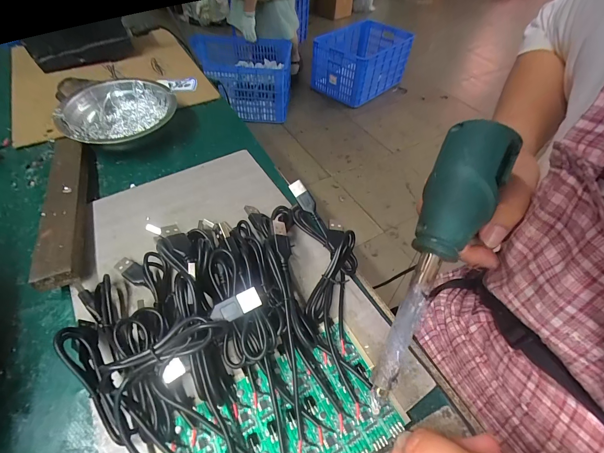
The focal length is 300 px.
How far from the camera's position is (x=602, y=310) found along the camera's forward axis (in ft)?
0.531

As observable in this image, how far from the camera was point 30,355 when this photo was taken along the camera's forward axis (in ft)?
0.699

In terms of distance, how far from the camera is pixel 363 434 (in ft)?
0.603

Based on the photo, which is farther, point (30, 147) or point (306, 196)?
point (30, 147)

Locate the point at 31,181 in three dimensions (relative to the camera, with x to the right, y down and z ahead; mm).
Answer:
(-286, -47, 311)

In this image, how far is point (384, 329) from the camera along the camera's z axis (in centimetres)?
22.6

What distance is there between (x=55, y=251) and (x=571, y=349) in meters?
0.367

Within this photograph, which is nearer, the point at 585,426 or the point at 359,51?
the point at 585,426

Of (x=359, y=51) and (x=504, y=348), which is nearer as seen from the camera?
(x=504, y=348)

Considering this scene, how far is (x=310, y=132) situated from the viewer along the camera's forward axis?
4.249 ft

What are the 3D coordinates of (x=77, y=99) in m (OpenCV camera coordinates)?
(-0.261, -0.147, 0.342)

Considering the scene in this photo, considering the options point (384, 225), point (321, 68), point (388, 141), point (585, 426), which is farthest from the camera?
point (388, 141)

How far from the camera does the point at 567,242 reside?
0.593 feet

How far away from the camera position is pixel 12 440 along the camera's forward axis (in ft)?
0.599

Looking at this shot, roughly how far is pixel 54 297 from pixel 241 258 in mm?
164

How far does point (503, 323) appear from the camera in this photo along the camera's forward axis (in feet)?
0.789

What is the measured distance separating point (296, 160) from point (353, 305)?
3.483 feet

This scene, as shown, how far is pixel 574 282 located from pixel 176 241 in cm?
25.3

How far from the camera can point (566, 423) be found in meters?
0.190

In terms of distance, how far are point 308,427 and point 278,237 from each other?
12.5 centimetres

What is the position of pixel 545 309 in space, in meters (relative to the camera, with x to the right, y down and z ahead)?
(0.151, 0.052, 0.184)

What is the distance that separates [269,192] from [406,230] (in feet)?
3.142

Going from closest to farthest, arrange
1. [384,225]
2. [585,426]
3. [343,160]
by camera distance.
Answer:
1. [585,426]
2. [384,225]
3. [343,160]
